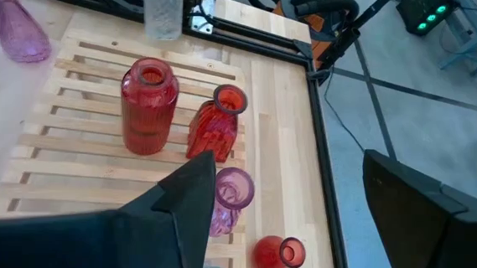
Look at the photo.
Horizontally, the red vase seen at (x=147, y=108) is offset from the gripper to the left.
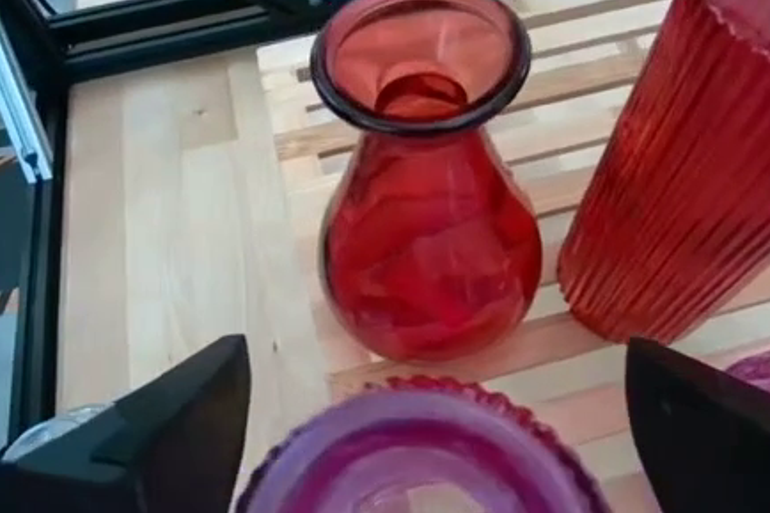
Horizontally, the ribbed red vase seen at (x=744, y=158) is offset from the gripper to the right.
